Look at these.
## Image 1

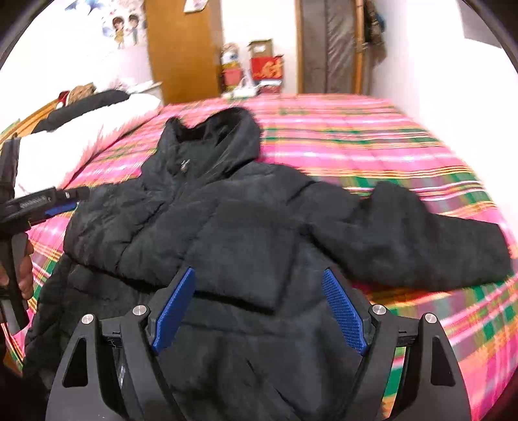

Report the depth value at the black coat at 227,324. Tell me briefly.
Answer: Somewhere near 6.6 inches.
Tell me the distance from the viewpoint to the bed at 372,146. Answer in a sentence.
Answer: The depth is 18.0 inches.
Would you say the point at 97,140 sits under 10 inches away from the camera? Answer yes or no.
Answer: no
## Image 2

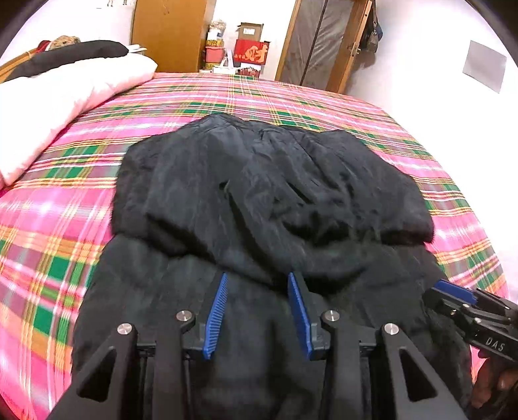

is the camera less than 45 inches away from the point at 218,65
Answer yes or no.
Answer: no
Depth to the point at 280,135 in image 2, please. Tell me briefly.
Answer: 10.0 inches, roughly.
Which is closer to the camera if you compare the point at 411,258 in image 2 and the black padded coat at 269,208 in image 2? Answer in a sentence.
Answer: The closer one is the black padded coat at 269,208 in image 2.
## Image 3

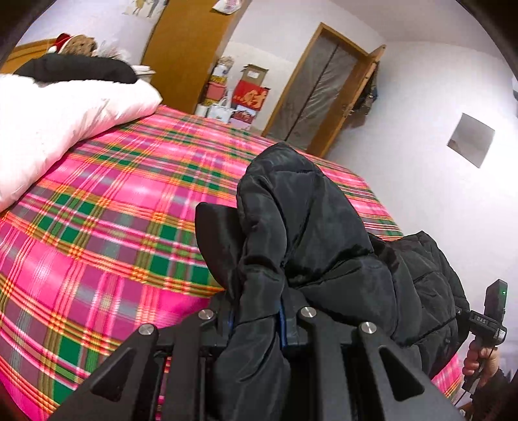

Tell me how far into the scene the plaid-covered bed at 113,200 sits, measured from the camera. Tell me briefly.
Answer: Looks like 13.8 inches.
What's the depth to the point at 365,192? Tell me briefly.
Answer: About 38.9 inches from the camera.
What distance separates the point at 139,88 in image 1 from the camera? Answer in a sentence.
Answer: It's roughly 43.6 inches from the lens.
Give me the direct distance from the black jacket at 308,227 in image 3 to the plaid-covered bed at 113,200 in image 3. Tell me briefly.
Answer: 16.2 inches or so.
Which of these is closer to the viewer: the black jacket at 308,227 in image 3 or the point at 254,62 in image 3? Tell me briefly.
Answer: The black jacket at 308,227 in image 3, I think.
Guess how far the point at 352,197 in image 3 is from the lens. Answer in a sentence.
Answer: The depth is 35.4 inches.
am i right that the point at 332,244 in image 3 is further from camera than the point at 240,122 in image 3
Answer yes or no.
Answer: no
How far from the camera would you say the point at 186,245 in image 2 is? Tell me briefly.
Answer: Looks like 7.0 inches.
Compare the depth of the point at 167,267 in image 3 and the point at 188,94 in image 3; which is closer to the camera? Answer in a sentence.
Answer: The point at 167,267 in image 3 is nearer.
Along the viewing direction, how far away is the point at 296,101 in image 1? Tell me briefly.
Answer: 32.7 inches.
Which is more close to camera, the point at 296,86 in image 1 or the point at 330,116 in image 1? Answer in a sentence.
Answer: The closer one is the point at 330,116 in image 1.
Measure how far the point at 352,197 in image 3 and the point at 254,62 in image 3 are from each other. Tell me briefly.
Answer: Approximately 86.0 inches.
